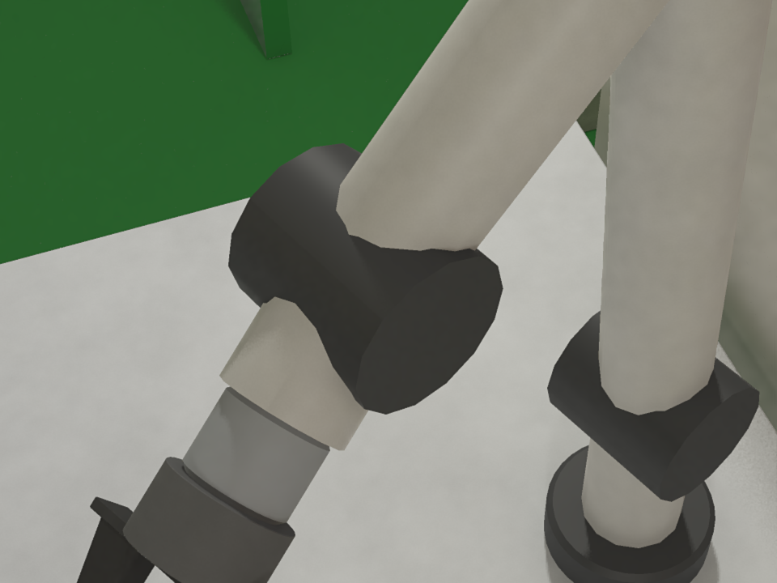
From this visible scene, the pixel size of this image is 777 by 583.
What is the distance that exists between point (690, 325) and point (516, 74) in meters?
0.23

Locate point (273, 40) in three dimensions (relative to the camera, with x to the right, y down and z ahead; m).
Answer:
(-0.202, -0.443, 2.537)

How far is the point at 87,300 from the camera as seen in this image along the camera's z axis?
1.10 metres

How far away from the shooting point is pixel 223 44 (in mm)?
2595

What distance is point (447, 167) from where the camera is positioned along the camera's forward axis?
0.57 m

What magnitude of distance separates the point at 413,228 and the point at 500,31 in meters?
0.09

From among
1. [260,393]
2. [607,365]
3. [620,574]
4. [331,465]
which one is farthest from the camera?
[331,465]

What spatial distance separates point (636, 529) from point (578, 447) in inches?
4.62

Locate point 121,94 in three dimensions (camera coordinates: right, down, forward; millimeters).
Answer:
(-468, -346, 2517)

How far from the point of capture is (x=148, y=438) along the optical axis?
1015mm

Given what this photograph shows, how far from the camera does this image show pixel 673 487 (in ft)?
2.68

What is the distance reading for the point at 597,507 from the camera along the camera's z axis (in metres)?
0.90

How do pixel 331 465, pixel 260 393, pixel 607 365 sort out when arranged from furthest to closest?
1. pixel 331 465
2. pixel 607 365
3. pixel 260 393

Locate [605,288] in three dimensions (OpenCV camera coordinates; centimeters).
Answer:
(11.3, -0.1, 74.7)

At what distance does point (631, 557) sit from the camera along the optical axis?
0.91m

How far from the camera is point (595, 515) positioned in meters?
0.91

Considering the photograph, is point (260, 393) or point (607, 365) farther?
point (607, 365)

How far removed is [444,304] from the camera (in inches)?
23.67

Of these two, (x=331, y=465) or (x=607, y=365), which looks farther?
(x=331, y=465)

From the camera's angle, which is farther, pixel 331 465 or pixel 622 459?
pixel 331 465

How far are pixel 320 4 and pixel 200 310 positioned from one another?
1.67 m

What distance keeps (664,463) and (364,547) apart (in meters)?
0.25

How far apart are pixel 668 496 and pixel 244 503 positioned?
0.31 m
